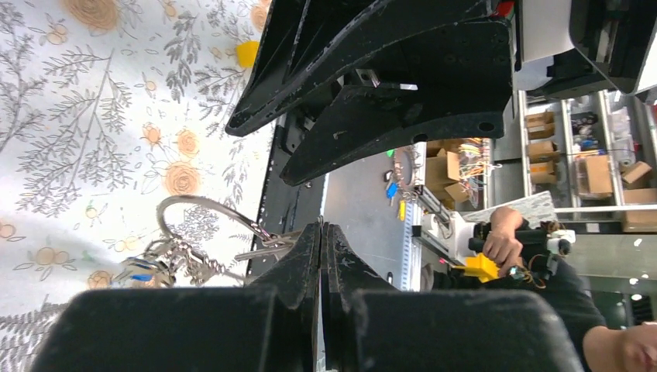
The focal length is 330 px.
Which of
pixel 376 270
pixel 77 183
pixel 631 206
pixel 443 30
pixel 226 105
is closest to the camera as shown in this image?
pixel 443 30

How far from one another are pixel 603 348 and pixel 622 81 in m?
1.039

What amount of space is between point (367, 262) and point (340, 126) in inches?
19.32

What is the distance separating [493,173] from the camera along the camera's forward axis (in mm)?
3906

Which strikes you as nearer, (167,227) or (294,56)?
(294,56)

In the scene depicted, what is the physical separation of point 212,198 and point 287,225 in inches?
5.00

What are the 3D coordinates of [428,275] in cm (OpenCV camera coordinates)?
(28.4, 24.9, 96.2)

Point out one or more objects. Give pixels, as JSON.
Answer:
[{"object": "ring", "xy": [203, 215]}]

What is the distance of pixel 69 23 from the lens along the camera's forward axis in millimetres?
271

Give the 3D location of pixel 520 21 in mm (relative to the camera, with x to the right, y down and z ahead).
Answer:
(81, -72, 141)

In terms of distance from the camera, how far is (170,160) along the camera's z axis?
33.4 centimetres

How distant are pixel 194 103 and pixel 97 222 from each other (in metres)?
0.156

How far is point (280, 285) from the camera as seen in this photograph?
0.078 metres

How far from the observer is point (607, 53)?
0.122 m

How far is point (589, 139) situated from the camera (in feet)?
11.000

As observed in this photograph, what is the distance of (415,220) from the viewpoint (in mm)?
870

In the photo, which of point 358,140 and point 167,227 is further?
point 167,227

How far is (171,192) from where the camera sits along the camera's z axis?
0.332m
